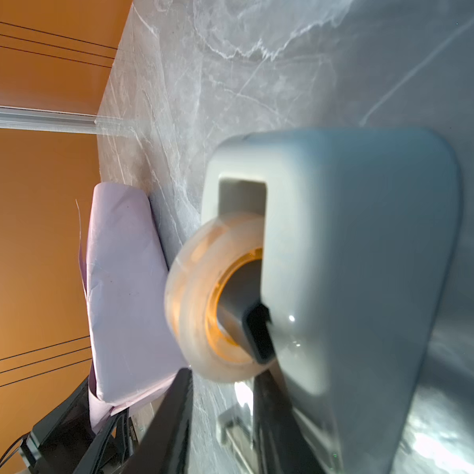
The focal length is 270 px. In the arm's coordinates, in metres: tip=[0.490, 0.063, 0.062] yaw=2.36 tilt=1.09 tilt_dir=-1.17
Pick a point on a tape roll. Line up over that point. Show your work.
Tape roll: pixel (200, 295)
Where the gripper would land: (313, 342)
Offset right in the picture ~ 0.014 m, after correcting for the viewing angle (in raw pixels, the point is left of the landing spot)
Offset up in the picture ~ 0.037 m
Picture right, in the arm's axes = (cos(yaw), sin(yaw)) = (cos(2.36), sin(2.36)) = (-0.710, 0.704)
Picture up, in the arm's axes = (-sin(yaw), cos(yaw)) = (-0.704, -0.710)
Move = offset right * picture right + offset up * picture up = 0.014 * (-0.710, 0.704) + 0.037 * (-0.704, -0.710) = (-0.036, -0.016) m
New position = tip + move = (0.490, 0.063) + (-0.036, -0.016) = (0.454, 0.047) m
Distance to move = sqrt((-0.036)**2 + (-0.016)**2) = 0.039 m
Lined up before the move (within 0.02 m)? 0.039 >= 0.02, so no
